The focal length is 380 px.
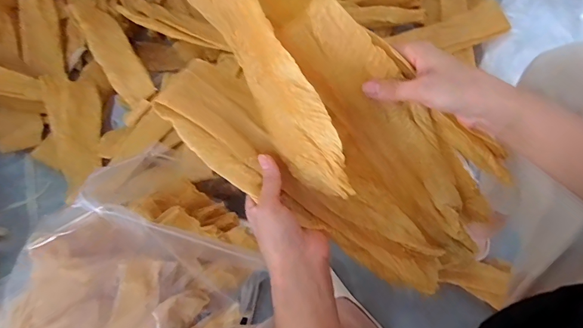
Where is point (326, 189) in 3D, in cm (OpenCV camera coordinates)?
(3.6, 2.4, 37.2)

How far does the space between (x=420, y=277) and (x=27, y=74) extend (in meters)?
0.949

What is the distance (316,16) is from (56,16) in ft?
2.839

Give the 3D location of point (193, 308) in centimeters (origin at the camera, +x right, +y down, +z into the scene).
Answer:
(-13.2, 20.1, 57.5)

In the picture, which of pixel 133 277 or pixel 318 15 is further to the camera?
pixel 133 277

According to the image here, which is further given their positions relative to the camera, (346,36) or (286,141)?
(286,141)

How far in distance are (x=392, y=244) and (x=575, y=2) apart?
0.814m

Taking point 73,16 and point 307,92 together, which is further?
point 73,16

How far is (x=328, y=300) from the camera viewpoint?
33.5 centimetres

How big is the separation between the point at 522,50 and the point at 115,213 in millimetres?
797

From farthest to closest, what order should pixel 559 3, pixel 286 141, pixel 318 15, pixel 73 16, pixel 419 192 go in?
pixel 73 16 > pixel 559 3 > pixel 419 192 > pixel 286 141 > pixel 318 15

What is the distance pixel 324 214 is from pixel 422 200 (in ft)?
0.359

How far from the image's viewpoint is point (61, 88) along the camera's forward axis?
2.916ft

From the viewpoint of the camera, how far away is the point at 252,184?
15.12 inches

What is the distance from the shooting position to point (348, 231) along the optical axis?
0.396 meters

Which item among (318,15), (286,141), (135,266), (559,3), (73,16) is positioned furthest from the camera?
(73,16)

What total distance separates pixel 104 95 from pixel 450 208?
0.802 m

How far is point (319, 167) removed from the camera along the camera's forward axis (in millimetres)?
352

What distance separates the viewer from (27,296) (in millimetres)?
531

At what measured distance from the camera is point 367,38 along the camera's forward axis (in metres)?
0.319

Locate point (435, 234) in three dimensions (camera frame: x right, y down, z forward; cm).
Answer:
(16.9, 8.2, 42.8)

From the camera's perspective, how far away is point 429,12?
0.846 m

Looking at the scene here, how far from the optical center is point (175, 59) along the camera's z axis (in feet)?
3.154
